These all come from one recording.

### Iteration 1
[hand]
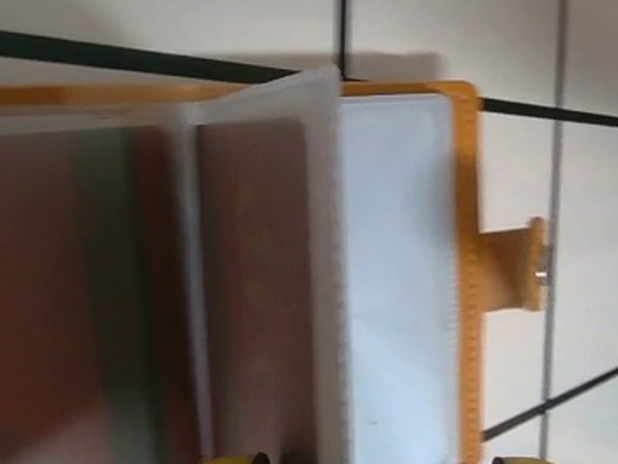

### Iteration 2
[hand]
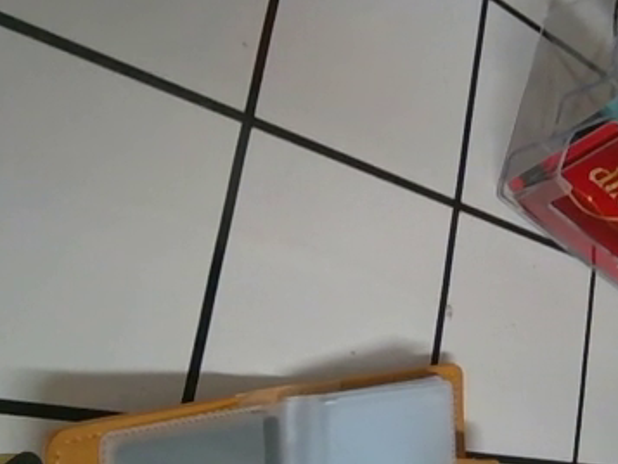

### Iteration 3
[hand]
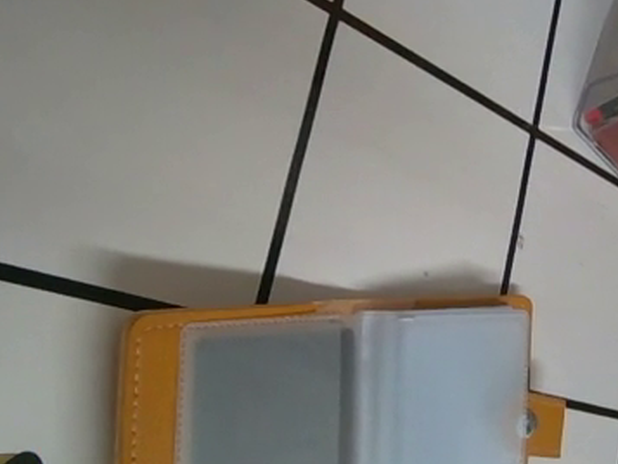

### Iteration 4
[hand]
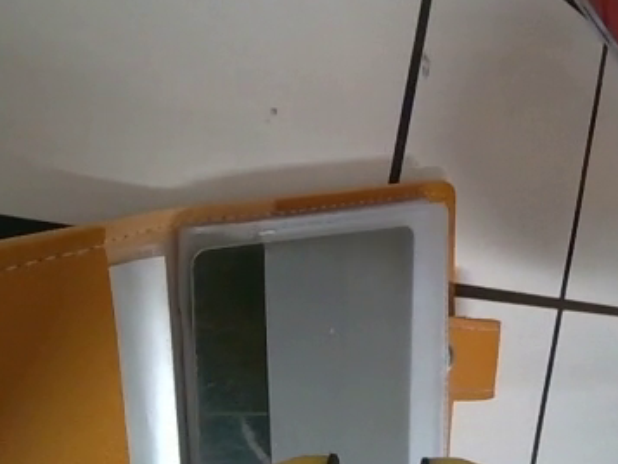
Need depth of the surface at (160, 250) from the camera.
12.1 centimetres

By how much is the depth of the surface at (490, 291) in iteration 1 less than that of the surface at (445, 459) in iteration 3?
3.8 centimetres

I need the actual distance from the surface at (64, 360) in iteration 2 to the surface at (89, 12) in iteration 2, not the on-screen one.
10.0 centimetres

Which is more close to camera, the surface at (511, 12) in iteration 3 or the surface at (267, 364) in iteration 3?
the surface at (267, 364) in iteration 3

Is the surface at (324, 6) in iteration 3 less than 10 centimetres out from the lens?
no

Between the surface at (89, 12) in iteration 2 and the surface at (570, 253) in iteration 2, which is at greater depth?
the surface at (570, 253) in iteration 2

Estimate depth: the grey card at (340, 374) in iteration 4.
14.9 centimetres

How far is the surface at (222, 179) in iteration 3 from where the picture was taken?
19.0 centimetres

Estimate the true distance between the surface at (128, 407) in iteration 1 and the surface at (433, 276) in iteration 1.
7.7 centimetres

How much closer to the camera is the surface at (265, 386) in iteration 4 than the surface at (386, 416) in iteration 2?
9.4 centimetres

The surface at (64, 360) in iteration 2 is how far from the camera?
19.4 centimetres

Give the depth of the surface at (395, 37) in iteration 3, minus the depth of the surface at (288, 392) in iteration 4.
8.4 centimetres

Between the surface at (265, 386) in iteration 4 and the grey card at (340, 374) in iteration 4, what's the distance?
2.0 centimetres

